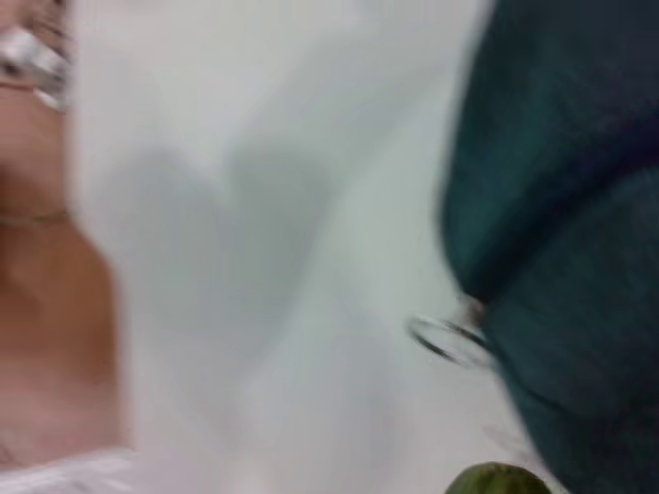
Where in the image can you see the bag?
[561,206]

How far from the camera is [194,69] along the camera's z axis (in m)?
0.372

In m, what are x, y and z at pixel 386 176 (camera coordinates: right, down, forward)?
(0.026, -0.038, 0.321)

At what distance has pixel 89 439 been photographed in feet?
3.756

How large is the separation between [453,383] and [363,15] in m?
0.217

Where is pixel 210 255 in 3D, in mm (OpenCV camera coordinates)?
(-65, 3, 322)

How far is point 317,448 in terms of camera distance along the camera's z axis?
0.901ft

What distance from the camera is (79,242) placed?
1320 millimetres

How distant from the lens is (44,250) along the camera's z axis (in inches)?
52.35

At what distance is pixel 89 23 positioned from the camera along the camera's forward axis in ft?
1.318

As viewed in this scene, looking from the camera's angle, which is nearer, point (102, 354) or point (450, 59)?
point (450, 59)

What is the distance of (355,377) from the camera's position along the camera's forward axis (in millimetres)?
284

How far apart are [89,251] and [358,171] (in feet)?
3.653

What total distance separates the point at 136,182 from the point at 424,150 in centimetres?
16.0

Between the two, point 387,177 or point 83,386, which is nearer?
point 387,177

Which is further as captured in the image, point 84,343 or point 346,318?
point 84,343

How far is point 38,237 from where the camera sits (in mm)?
1346

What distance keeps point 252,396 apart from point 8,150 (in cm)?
138.8
